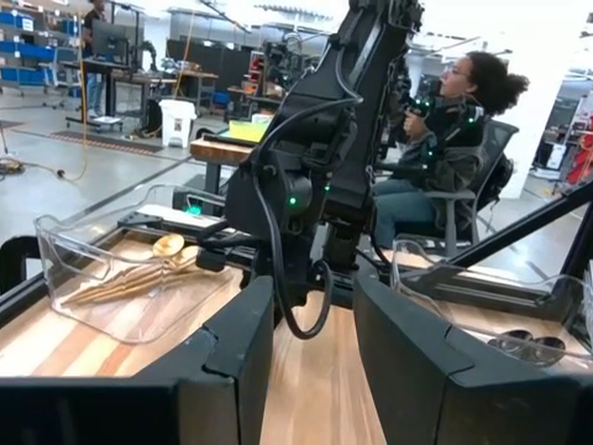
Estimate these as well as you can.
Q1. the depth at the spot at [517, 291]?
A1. approximately 67 cm

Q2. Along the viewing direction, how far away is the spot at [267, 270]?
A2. approximately 38 cm

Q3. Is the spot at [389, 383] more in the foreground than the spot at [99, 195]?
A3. yes

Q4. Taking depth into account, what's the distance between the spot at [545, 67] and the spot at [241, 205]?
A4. approximately 561 cm

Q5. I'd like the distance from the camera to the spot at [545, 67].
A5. approximately 476 cm

